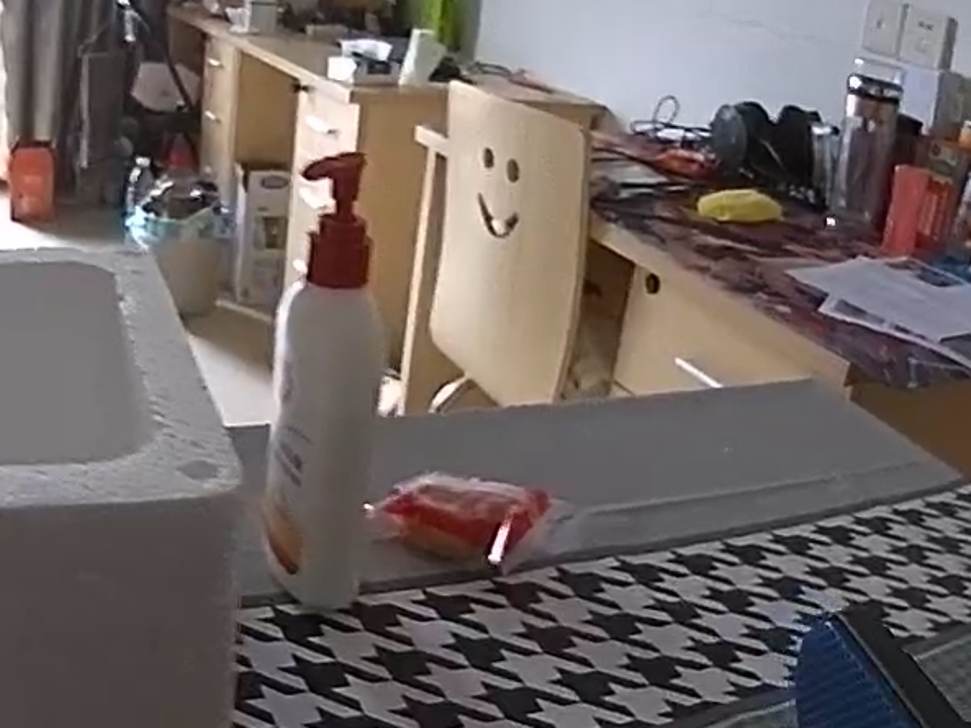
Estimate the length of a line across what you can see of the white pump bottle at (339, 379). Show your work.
Physical size ≈ 4.3 cm
Opposite edges: (276, 375), (380, 383)
Size in the image = √((380 − 276)² + (383 − 375)²) = 104 px
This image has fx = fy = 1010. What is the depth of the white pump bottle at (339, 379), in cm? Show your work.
Depth = focal length × physical size / size in the image = 1010 × 4.3 / 104 = 41.8 cm
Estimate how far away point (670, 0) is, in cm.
184.7
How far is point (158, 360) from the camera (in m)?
0.287
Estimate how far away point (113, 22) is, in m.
3.294
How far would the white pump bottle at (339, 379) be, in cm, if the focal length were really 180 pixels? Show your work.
Depth = focal length × physical size / size in the image = 180 × 4.3 / 104 = 7.4 cm
